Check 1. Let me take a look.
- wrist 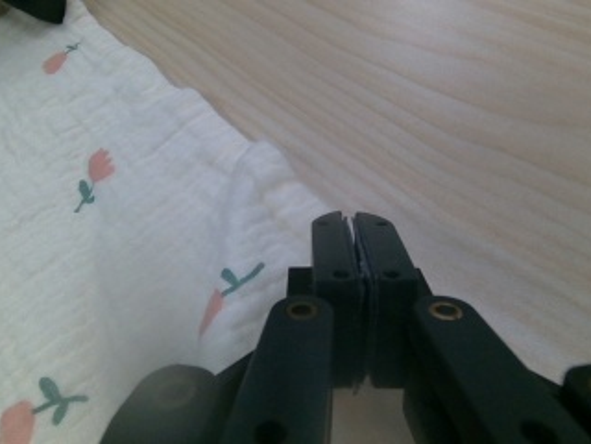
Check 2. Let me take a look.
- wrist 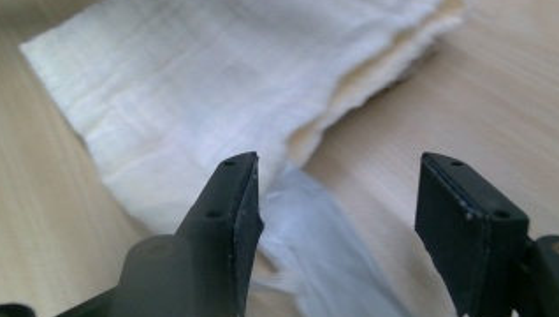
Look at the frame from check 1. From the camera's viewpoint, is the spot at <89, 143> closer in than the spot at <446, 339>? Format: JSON {"value": false}
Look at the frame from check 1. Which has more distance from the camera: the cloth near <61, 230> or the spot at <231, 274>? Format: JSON {"value": "cloth near <61, 230>"}
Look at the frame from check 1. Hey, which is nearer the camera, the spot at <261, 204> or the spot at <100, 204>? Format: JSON {"value": "spot at <261, 204>"}
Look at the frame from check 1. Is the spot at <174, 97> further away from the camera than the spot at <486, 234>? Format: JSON {"value": true}
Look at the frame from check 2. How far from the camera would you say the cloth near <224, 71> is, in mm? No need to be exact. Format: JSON {"value_mm": 160}
